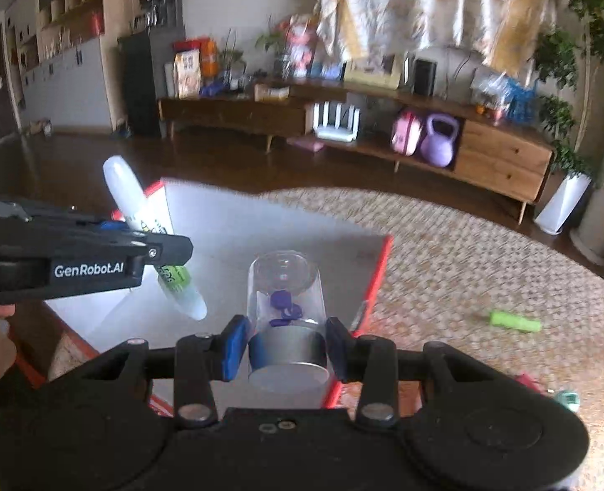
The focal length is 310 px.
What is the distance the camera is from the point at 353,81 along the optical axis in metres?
1.633

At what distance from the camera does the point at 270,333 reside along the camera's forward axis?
0.112 m

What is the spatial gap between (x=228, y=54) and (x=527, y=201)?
6.868 ft

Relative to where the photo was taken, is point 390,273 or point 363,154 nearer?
point 390,273

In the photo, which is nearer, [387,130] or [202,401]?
[202,401]

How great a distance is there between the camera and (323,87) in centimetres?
155.6

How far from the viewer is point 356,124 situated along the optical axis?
65.14 inches

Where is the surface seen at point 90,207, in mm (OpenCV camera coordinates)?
(-1190, -221, 1449)

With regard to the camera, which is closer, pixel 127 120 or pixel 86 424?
pixel 86 424

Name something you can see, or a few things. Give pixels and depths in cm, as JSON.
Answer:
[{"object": "woven tablecloth", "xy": [481, 266], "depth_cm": 40.8}, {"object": "box", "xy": [252, 233], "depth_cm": 34.2}, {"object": "green tube", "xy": [514, 322], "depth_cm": 31.0}, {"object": "silver lid", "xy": [288, 349], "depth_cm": 10.8}]

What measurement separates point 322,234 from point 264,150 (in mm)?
1740

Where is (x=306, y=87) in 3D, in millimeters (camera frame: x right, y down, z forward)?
(34, -898, 1604)

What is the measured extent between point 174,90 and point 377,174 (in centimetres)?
151.3

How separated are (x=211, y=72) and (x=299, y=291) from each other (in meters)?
2.283

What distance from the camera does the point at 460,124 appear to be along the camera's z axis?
1.310m

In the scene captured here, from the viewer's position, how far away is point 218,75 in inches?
75.82

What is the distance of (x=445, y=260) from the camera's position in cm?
41.7

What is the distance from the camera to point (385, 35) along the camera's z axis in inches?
54.14
